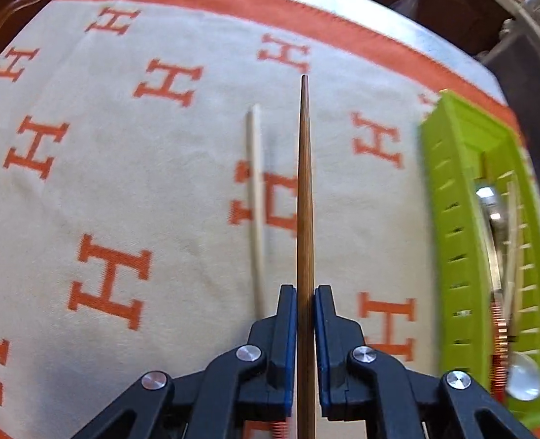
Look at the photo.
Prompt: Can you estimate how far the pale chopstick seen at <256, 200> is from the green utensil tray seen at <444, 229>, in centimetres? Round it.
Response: 14 cm

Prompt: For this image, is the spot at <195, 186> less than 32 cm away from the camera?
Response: yes

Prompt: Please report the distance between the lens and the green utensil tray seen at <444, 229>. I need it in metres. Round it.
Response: 0.21 m

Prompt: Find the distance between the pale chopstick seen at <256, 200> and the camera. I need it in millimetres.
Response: 188 mm

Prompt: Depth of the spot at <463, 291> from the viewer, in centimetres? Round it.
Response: 17 cm

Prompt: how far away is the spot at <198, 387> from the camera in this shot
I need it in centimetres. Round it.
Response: 7 cm

